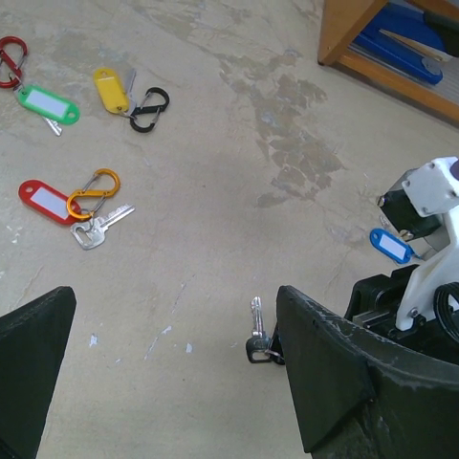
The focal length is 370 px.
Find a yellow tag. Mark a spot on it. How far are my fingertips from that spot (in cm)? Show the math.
Where the fingertips would meet: at (174, 295), depth ≈ 14.8 cm
Yellow tag: at (115, 99), depth ≈ 32.3 cm
Ahead = object depth - fingertip depth = 32.3 - 14.8 = 17.5 cm
Right of the fingertips ≈ -6.1 cm
Down from the fingertips ≈ -14.1 cm
Total distance = √(ahead² + right² + down²) = √(17.5² + (-6.1)² + (-14.1)²) = 23.3 cm
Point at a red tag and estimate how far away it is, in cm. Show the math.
Location: (38, 195)
Edge pixels: (21, 185), (68, 213)
Apparent span = √((68 - 21)² + (213 - 185)²) = 55 px
Physical span ≈ 4.1 cm
Distance from the camera = focal length · physical span / apparent span = 370 · 4.1 / 55 = 27.6 cm
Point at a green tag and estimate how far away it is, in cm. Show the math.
Location: (33, 98)
Edge pixels: (18, 90), (78, 118)
Apparent span = √((78 - 18)² + (118 - 90)²) = 66 px
Physical span ≈ 5.1 cm
Distance from the camera = focal length · physical span / apparent span = 370 · 5.1 / 66 = 28.6 cm
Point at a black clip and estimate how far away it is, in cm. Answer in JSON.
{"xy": [153, 109], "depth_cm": 33.2}
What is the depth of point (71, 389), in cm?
25.1
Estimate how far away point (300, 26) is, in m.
0.43
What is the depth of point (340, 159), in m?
0.39
